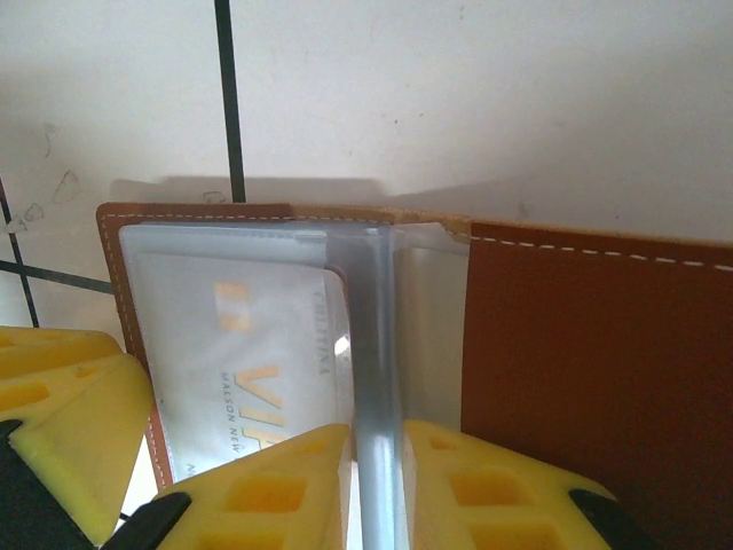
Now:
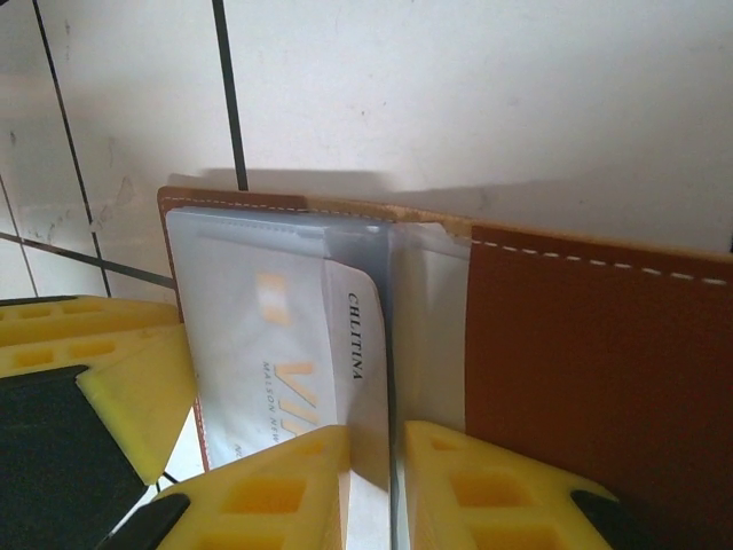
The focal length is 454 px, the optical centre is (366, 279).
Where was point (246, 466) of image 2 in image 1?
on the gripper
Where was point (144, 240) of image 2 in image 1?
[92, 243]
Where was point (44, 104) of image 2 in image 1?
out of view
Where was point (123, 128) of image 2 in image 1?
[70, 116]
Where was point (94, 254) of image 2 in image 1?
[11, 259]
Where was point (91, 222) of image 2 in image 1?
[8, 221]
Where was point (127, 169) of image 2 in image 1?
[73, 162]
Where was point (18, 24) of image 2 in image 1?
out of view
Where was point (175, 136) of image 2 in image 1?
[149, 130]
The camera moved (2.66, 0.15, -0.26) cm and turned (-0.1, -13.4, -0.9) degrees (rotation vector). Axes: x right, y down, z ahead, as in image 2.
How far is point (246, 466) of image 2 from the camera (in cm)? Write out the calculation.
In image 1: it moves with the camera, so can't triangulate
Estimated depth ≈ 7.2 cm
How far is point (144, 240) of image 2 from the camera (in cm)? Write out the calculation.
In image 1: (92, 243)
Lens distortion: small
With the camera's turn undone = (92, 243) rotated by (0.1, 13.4, 0.9) degrees = (221, 243)
Parallax in x = 221 − 144 = 77 px
Pixels from centre = 221 − 366 = -145 px
Depth = (focal length × move right − pixels from centre × move ahead) ÷ parallax = (454 × 2.66 − (-145) × (-0.26)) ÷ 77 = (1207.64 − 37.7) ÷ 77 = 1169.94 ÷ 77 = 15.2 cm
